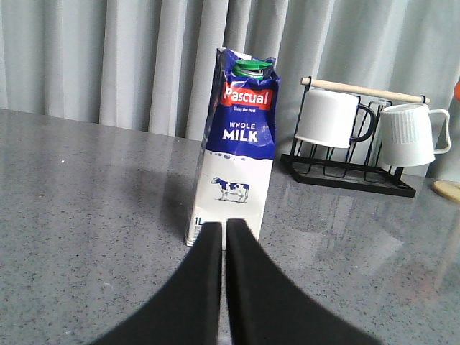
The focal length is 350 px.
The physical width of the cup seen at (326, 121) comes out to 89 mm.
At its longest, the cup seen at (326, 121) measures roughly 131 mm.
